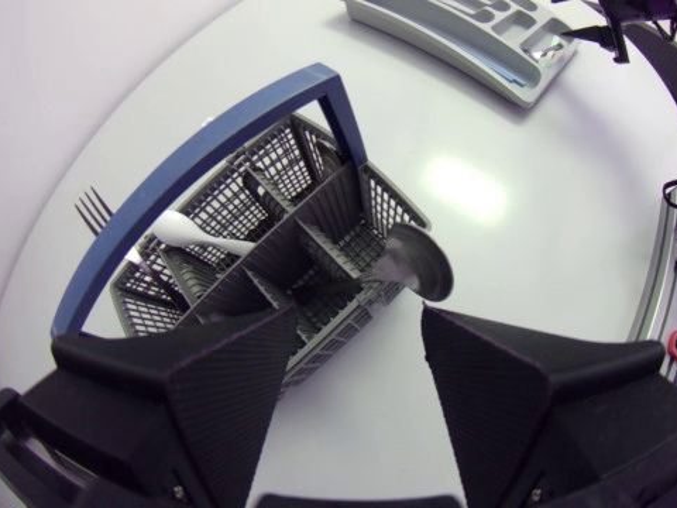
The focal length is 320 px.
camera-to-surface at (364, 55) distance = 40.6 cm
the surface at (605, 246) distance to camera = 27.9 cm
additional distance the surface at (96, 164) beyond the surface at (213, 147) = 31.9 cm
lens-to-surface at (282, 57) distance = 42.9 cm
